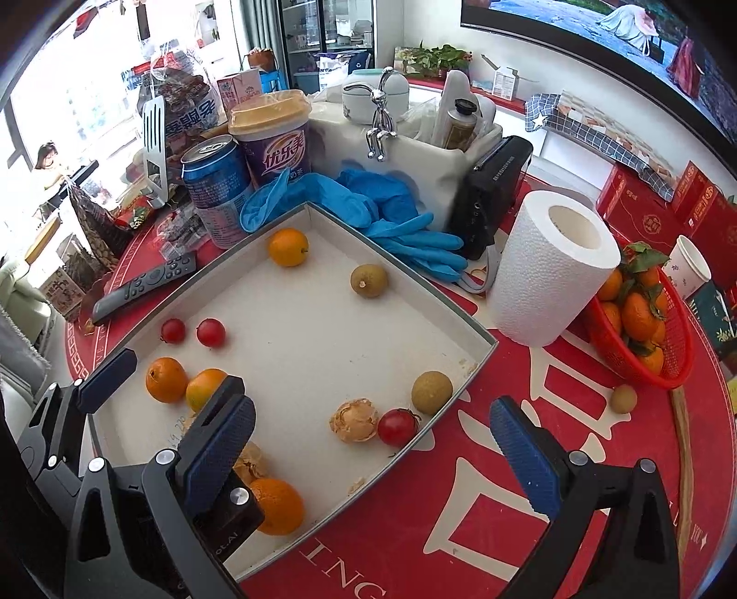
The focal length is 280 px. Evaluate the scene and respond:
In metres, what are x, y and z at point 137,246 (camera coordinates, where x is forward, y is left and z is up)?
(0.297, 0.335, 0.099)

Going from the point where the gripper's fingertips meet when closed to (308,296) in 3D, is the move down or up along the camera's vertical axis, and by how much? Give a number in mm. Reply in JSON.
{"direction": "up", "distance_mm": 52}

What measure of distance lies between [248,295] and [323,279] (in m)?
0.069

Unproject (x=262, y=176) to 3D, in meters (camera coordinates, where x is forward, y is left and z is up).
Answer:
(0.241, 0.107, 0.136)

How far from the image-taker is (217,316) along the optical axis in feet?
0.728

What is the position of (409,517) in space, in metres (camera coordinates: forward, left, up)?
(0.145, -0.024, -0.127)

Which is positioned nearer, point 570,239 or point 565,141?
point 570,239

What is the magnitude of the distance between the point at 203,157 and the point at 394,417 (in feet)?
0.821

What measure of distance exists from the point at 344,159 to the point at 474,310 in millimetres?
185

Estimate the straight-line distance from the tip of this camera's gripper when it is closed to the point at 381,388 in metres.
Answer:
0.062

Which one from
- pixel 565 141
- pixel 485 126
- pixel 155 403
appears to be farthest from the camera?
pixel 565 141

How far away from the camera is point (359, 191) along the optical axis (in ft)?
0.797

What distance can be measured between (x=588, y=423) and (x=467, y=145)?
249 millimetres

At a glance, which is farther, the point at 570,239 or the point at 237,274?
the point at 237,274

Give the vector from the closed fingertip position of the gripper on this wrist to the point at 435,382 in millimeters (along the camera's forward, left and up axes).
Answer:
(41, -39, -5)

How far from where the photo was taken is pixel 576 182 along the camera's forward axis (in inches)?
42.46

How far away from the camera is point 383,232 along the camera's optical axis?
223 millimetres

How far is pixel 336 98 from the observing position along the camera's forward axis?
25.7cm

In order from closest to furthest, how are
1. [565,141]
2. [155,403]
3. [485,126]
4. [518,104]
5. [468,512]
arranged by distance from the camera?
[468,512] < [155,403] < [485,126] < [565,141] < [518,104]

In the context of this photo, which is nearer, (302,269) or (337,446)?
(337,446)

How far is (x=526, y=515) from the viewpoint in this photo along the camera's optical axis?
136mm

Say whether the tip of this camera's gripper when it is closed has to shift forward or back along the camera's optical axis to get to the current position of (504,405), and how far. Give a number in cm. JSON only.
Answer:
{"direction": "back", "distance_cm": 3.4}

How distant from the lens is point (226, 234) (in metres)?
0.248

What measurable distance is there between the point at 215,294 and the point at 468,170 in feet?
0.801

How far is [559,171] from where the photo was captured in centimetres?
111.1

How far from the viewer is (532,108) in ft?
3.131

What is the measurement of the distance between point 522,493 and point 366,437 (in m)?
0.117
